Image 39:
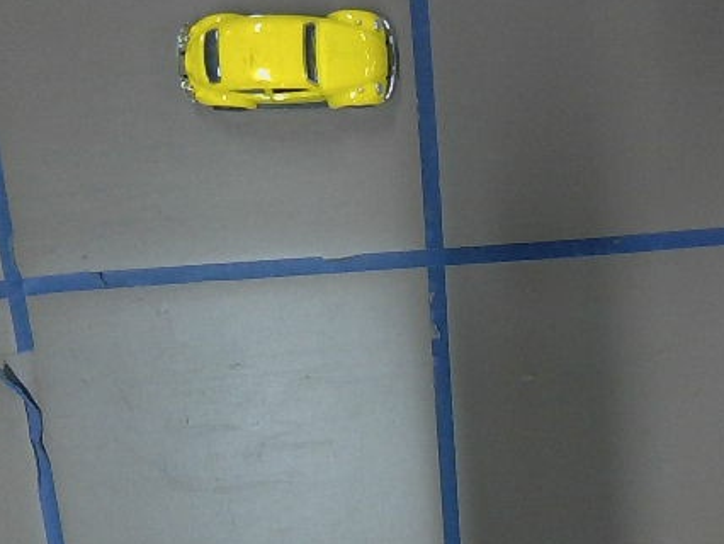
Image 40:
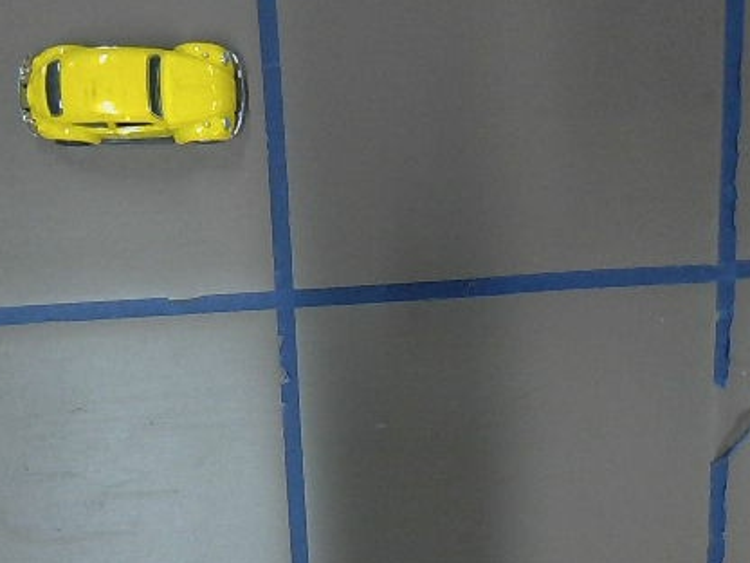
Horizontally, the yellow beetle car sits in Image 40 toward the left.
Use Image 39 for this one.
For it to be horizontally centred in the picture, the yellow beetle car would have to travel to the right.
